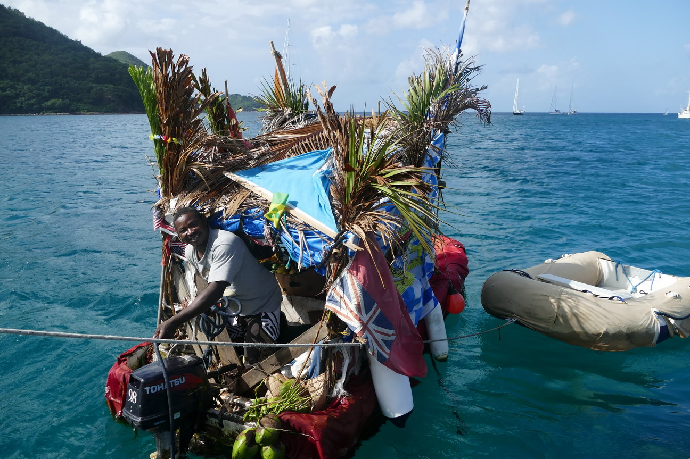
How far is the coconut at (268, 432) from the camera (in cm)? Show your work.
Edge pixels: (267, 414), (267, 445)
Actual size: about 28.0 cm
Apparent size = 445 - 414 = 31 px
Focal length: about 470 px
Depth = focal length * actual size / apparent size = 470 * 28.0 / 31 = 424.5 cm
